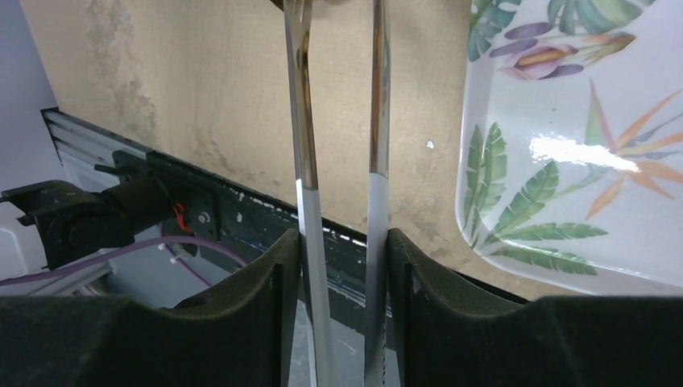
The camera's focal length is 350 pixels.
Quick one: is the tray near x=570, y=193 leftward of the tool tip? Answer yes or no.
no
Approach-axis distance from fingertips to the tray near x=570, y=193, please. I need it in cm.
5.0cm
